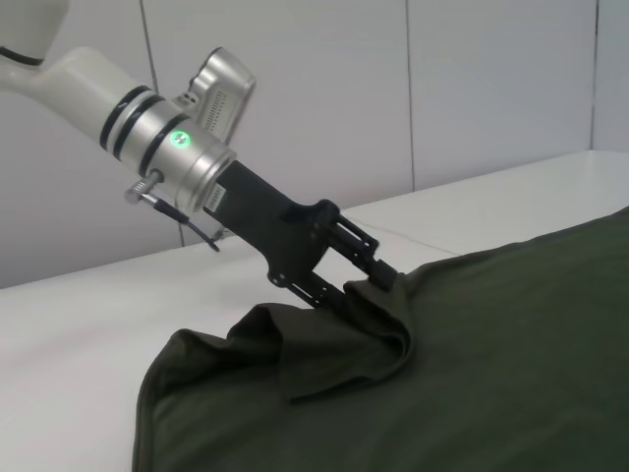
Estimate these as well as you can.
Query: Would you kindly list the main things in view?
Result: Robot arm, black gripper, green cloth, white table, pale wall
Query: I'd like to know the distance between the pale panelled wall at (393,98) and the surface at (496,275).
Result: 46.6 cm
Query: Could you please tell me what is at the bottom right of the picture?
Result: A dark green cloth
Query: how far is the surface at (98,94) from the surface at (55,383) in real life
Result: 22.0 cm
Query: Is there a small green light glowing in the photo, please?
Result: Yes, there is.
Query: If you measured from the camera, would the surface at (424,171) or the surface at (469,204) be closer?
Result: the surface at (469,204)
